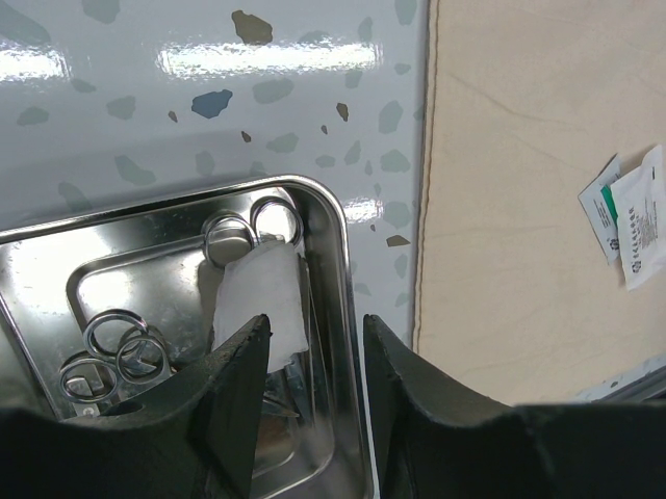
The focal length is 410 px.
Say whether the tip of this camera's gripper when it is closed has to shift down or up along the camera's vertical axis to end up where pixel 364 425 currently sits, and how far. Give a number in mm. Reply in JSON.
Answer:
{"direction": "down", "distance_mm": 78}

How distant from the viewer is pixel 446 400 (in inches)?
2.92

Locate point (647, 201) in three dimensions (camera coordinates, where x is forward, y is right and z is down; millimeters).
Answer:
(343, 264, -44)

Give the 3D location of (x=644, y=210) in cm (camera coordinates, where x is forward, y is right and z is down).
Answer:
(34.4, 26.2, -3.6)

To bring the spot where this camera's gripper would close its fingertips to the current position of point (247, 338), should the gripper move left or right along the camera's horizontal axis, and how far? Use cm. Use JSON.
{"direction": "left", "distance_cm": 1.8}

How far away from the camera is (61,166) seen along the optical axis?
172mm

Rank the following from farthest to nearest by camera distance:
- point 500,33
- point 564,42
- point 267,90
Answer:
point 564,42 → point 500,33 → point 267,90

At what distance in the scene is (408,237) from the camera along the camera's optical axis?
0.263m

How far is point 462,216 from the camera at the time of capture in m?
0.272

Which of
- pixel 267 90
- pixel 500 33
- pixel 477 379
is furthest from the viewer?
pixel 477 379

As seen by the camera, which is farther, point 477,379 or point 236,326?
point 477,379

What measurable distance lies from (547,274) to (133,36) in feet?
1.063

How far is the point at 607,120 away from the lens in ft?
0.992

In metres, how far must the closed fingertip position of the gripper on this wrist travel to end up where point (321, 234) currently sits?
0.075

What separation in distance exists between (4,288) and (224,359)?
0.465 ft

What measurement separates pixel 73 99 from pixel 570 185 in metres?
0.321

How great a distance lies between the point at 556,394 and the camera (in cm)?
39.7

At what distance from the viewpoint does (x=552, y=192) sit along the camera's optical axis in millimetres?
302

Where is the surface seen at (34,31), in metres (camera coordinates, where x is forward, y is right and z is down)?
(0.155, -0.117, -0.085)

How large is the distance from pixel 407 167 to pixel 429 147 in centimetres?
1.8

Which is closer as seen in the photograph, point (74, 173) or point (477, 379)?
point (74, 173)

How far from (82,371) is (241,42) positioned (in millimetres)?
179

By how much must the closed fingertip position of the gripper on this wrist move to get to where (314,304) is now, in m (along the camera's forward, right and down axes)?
(0.098, -0.007, 0.007)

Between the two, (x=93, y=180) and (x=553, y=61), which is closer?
(x=93, y=180)

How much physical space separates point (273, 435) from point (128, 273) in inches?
5.68

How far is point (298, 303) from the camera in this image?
219 millimetres

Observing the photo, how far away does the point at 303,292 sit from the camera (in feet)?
0.780
